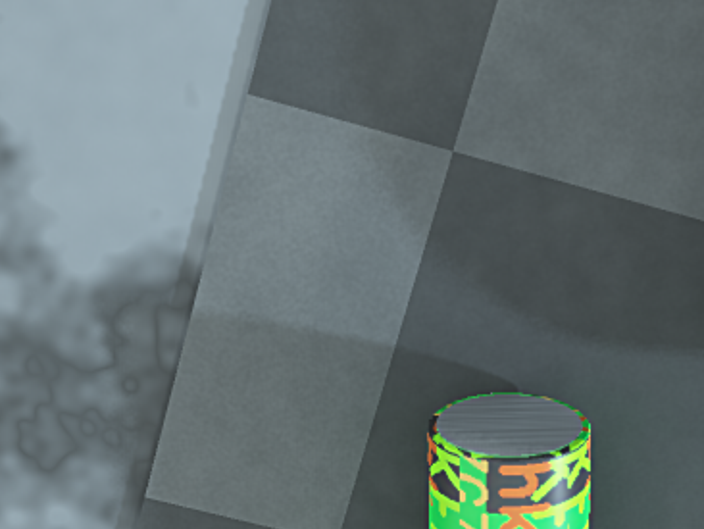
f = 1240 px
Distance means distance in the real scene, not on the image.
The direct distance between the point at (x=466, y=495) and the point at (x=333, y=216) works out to 4.0 cm.
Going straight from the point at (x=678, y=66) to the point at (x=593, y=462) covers 5.7 cm.
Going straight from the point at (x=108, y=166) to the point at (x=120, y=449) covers 4.0 cm.
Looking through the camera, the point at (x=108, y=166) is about 16.5 cm away.
